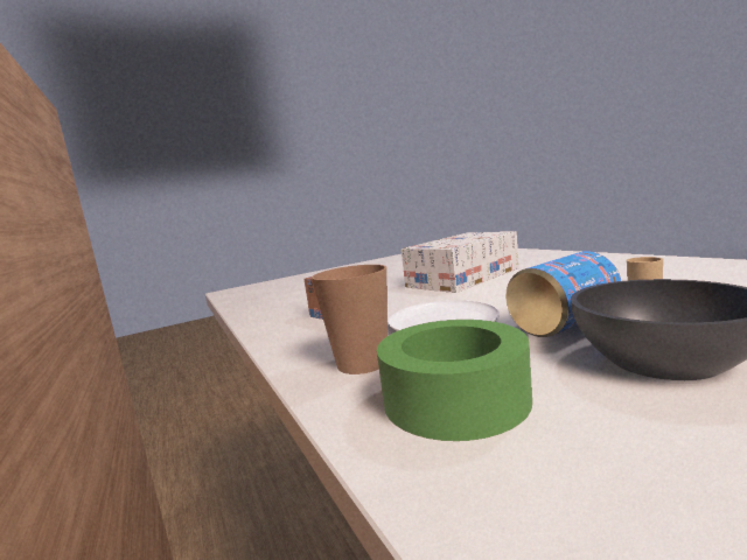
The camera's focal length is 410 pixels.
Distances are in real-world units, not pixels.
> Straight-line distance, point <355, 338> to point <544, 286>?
about 0.195 meters
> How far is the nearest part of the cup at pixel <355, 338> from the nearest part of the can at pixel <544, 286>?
about 0.137 meters
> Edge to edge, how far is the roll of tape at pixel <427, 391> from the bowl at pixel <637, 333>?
about 0.056 meters
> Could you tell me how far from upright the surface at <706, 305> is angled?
about 21°
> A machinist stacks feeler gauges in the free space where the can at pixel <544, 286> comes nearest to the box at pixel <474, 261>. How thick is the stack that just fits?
about 0.177 meters
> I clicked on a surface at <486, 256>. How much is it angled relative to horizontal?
about 90°
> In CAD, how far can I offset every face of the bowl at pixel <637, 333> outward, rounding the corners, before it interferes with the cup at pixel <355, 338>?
about 0.165 meters
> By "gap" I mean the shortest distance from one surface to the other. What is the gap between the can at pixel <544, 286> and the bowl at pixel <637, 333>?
about 0.009 meters
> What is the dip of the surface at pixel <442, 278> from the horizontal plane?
about 90°
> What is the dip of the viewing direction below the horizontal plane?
about 11°
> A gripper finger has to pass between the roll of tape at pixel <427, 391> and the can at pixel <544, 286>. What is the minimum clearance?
about 0.090 meters
